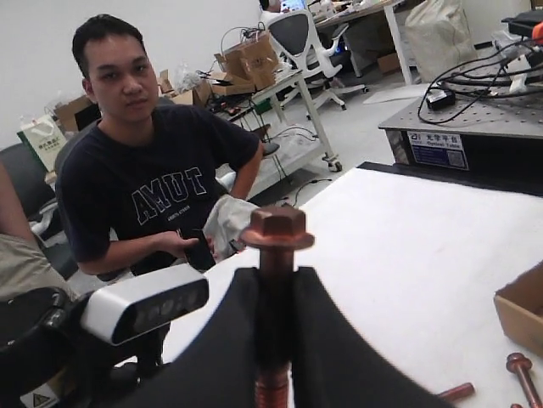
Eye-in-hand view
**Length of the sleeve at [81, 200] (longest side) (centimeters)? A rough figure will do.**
24 centimeters.

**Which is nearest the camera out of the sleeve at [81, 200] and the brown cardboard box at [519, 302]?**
The brown cardboard box.

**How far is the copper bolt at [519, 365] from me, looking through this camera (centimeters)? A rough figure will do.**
35 centimeters.

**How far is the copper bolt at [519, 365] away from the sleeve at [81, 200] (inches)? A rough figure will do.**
38 inches.

